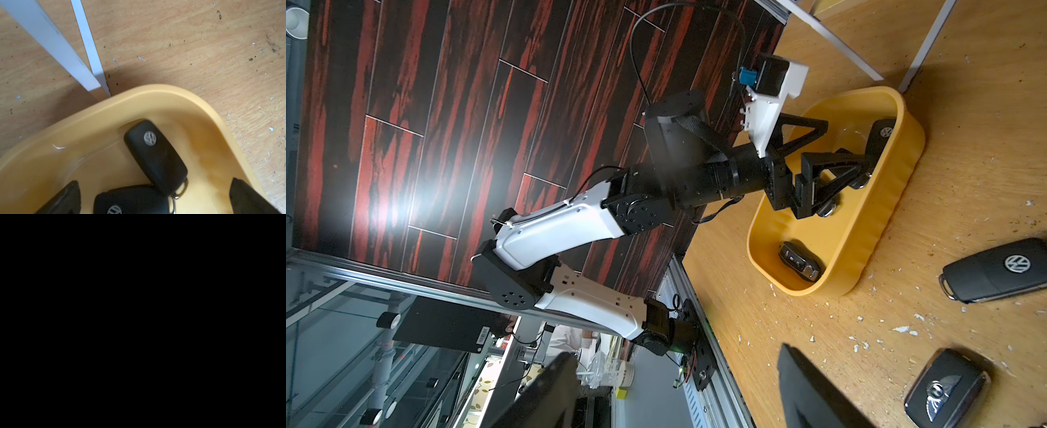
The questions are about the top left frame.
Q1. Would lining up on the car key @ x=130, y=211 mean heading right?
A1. No.

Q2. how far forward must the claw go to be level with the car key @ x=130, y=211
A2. Roughly 1.2 centimeters.

